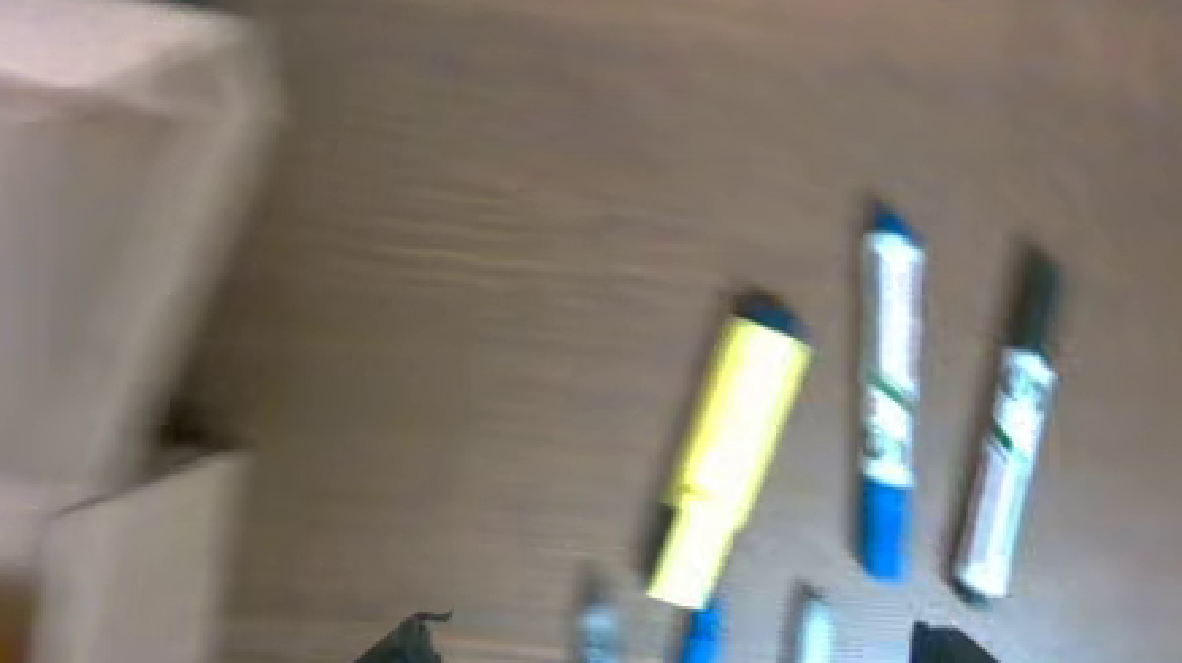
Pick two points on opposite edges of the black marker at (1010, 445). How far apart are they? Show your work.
Real size ≈ 13.4 cm
Opposite edges: (977, 594), (1052, 264)
Size in pixels = √((1052 - 977)² + (594 - 264)²) = 338 px
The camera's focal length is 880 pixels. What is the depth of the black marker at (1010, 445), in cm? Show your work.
Depth = focal length · real size / size in pixels = 880 · 13.4 / 338 = 34.9 cm
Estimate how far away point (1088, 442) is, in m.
0.363
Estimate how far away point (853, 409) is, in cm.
35.0
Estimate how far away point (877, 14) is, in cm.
34.5
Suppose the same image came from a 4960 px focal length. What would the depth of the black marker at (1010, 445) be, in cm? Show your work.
Depth = focal length · real size / size in pixels = 4960 · 13.4 / 338 = 196.6 cm
